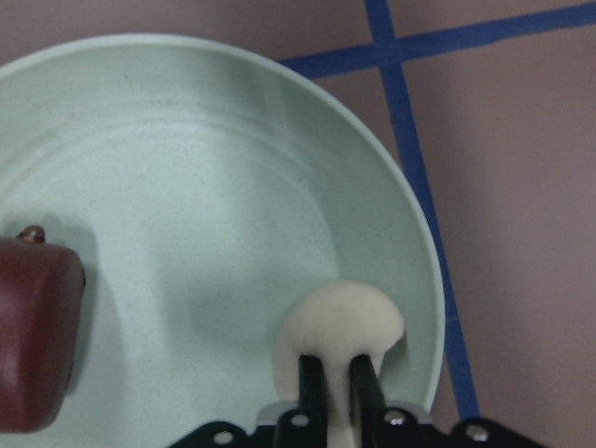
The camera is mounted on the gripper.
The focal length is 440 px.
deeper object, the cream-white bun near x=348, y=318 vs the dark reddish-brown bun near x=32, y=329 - the cream-white bun
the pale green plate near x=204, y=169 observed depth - 16.9 cm
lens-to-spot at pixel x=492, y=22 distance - 18.9 cm
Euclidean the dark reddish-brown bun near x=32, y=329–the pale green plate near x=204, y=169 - 7.8 cm
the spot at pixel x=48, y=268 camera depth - 13.8 cm
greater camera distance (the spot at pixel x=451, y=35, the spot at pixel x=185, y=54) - the spot at pixel x=451, y=35
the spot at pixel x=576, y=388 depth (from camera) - 20.0 cm
